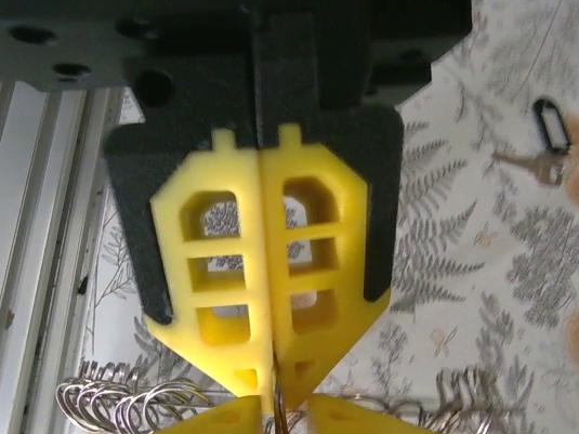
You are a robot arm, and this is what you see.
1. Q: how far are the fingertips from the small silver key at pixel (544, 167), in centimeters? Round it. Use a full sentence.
Distance from the claw tips to the small silver key at pixel (544, 167) is estimated at 29 cm.
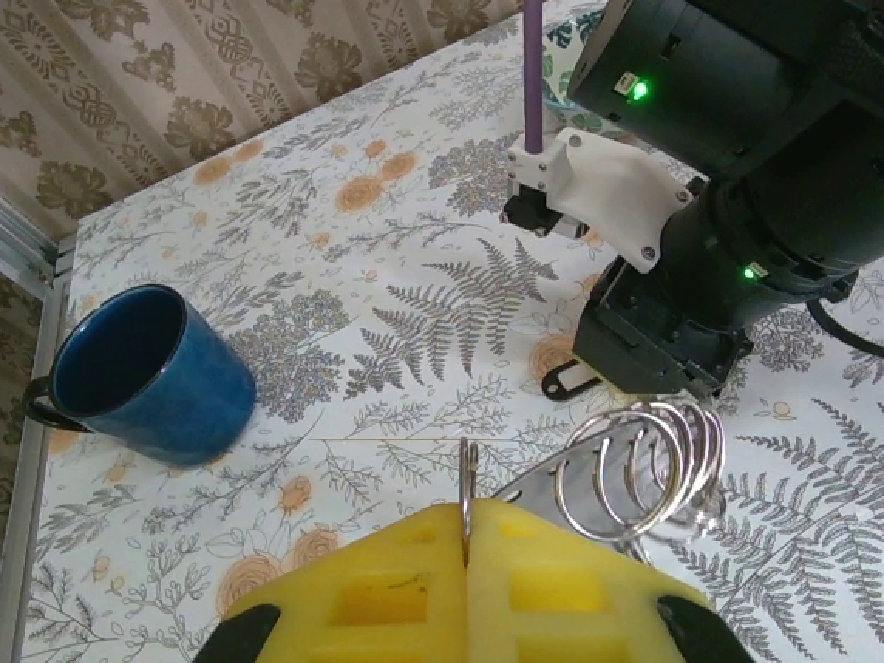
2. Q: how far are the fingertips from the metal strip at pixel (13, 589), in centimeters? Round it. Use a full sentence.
Distance from the claw tips to the metal strip at pixel (13, 589) is estimated at 43 cm.
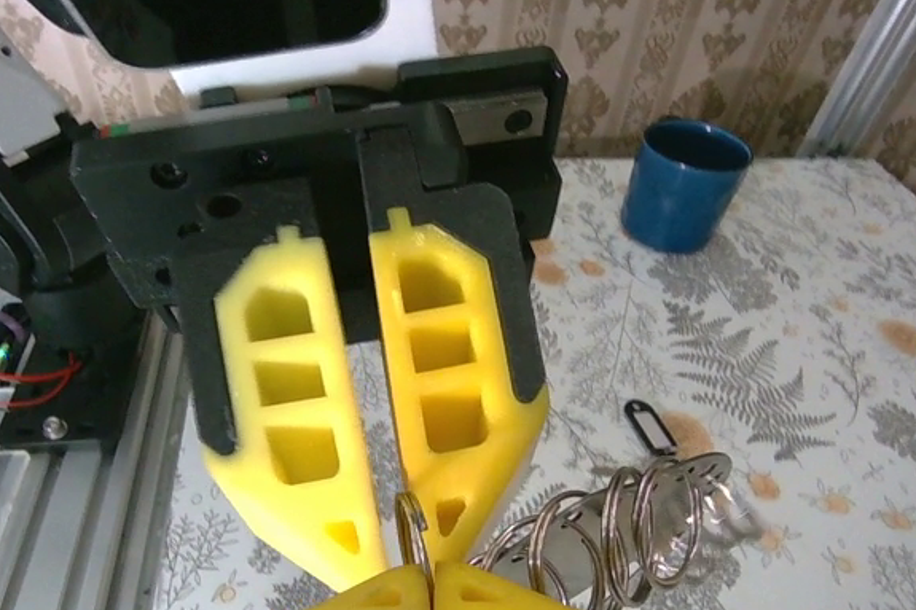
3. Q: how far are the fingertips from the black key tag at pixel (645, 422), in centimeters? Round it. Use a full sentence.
Distance from the claw tips to the black key tag at pixel (645, 422) is estimated at 35 cm.
